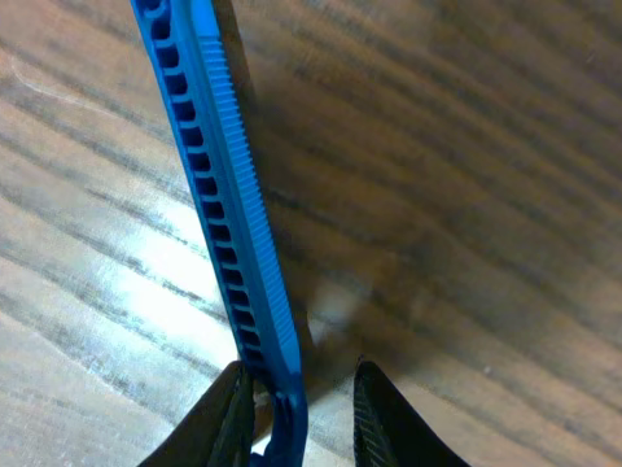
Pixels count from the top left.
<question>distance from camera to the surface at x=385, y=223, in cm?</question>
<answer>Looks like 9 cm.</answer>
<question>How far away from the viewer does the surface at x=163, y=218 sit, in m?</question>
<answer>0.09 m, roughly.</answer>
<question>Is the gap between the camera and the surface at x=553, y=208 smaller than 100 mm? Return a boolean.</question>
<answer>true</answer>
